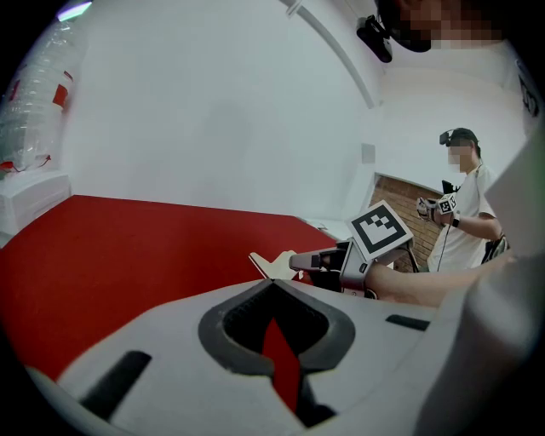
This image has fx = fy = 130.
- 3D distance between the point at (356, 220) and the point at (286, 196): 635 mm
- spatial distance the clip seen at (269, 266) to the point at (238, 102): 617 mm
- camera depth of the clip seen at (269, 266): 261 mm
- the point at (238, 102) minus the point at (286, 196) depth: -355 mm
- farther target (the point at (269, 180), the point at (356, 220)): the point at (269, 180)
